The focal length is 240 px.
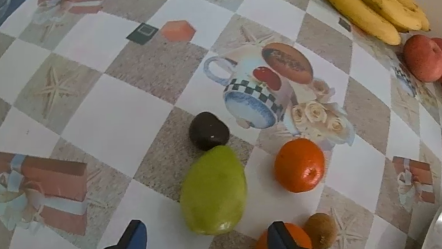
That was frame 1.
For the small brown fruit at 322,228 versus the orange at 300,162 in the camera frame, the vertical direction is down.
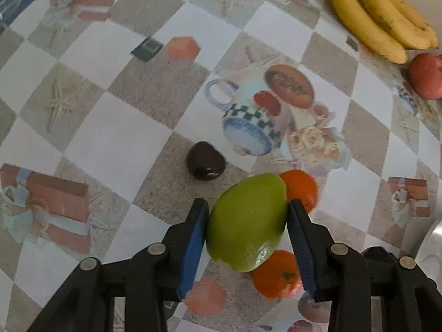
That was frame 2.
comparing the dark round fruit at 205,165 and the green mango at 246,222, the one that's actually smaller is the dark round fruit.
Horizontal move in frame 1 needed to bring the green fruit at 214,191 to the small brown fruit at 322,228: right.
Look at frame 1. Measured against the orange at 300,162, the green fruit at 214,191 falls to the left in the image.
